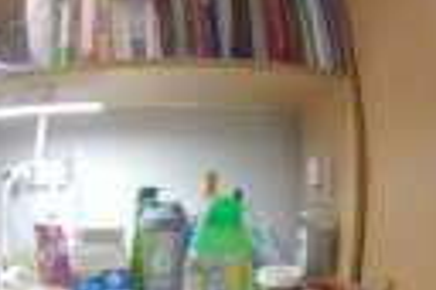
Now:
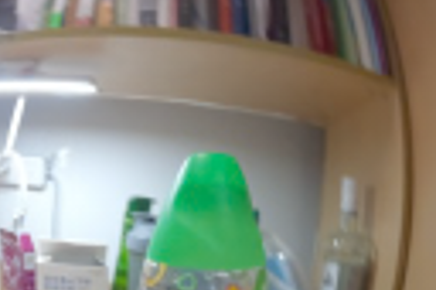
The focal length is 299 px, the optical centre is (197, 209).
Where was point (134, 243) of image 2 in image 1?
[145, 223]
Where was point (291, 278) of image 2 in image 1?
[271, 242]
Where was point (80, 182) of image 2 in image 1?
[96, 178]
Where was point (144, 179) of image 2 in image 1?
[150, 170]
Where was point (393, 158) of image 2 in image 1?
[348, 140]
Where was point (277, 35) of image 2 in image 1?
[243, 52]
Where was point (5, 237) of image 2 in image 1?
[40, 229]
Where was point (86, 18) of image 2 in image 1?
[89, 52]
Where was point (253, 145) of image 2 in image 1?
[241, 133]
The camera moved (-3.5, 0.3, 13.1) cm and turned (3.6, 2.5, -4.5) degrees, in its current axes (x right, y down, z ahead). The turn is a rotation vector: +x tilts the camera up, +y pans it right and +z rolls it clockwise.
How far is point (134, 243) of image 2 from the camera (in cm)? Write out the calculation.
Same point in image 1: (145, 223)
Lens distortion: small
Corrected for the turn = (145, 223) rotated by (-3.6, -2.5, 4.5) degrees = (129, 237)
Disparity in y = 237 - 243 = -6 px, too small to triangulate
Estimated depth ≈ 40.6 cm
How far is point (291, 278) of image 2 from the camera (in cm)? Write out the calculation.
Same point in image 1: (271, 242)
Lens distortion: too large to triangulate
Estimated depth ≈ 47.2 cm
